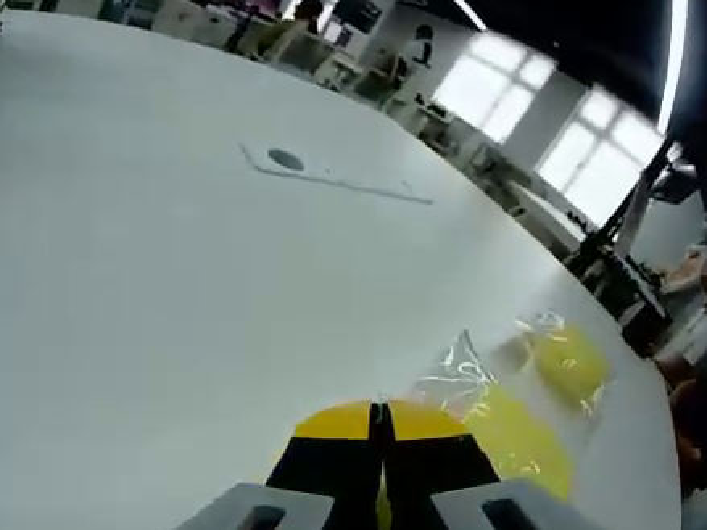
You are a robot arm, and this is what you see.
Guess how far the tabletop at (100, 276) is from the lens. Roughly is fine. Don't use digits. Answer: Thirteen centimetres
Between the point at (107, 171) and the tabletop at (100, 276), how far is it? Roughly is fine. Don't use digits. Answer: Nine centimetres
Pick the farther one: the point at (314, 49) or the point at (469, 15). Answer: The point at (469, 15)
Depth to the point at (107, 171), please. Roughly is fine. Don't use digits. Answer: Eighteen centimetres
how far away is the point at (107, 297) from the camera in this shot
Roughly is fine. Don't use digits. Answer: Twelve centimetres
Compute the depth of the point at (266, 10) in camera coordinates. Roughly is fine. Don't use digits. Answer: Two hundred forty-six centimetres
